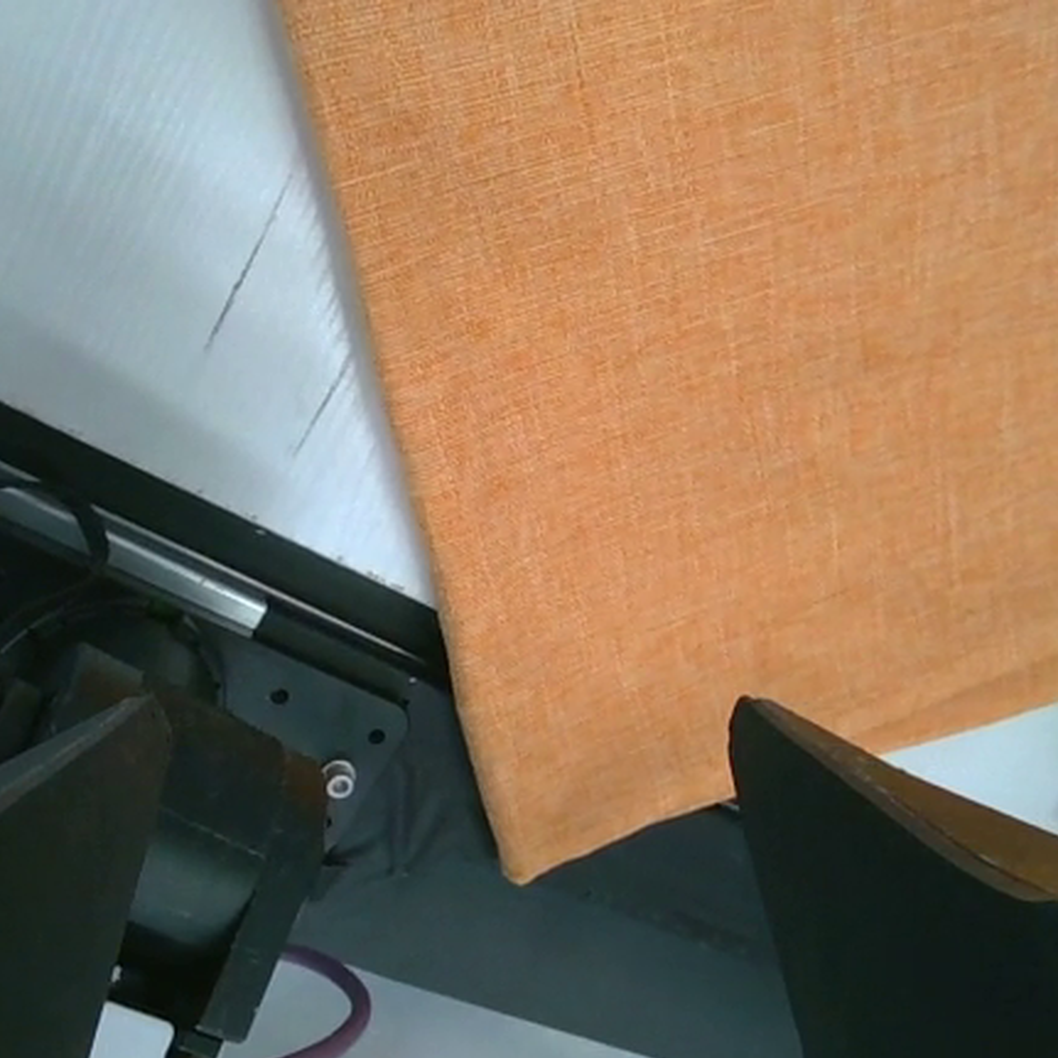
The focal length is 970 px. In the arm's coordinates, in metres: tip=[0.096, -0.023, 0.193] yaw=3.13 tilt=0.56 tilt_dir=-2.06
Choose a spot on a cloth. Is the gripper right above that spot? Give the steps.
Cloth: pixel (801, 320)
Where the gripper would land: (297, 446)
Gap right in the picture: about 0.177 m
Gap up in the picture: about 0.035 m
Picture right, in the arm's axes = (cos(yaw), sin(yaw)) = (cos(3.13), sin(3.13)) = (-1.000, 0.012)
Picture up, in the arm's axes = (-sin(yaw), cos(yaw)) = (-0.012, -1.000)
Move = gap right * picture right + gap up * picture up = 0.177 * (-1.000, 0.012) + 0.035 * (-0.012, -1.000) = (-0.177, -0.033) m
Goal = tip + move = (0.096, -0.023) + (-0.177, -0.033) = (-0.081, -0.056) m
Distance to move = sqrt((-0.177)^2 + (-0.033)^2) = 0.180 m
Lined up (within 0.02 m)? 0.180 >= 0.02, so no
